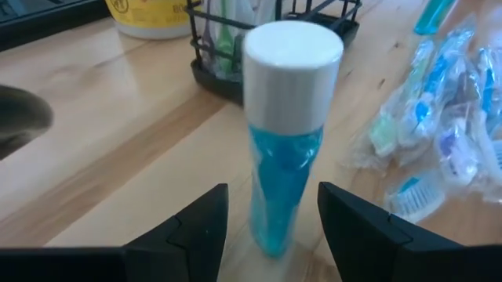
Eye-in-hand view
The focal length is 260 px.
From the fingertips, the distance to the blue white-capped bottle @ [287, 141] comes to 0.052 m.
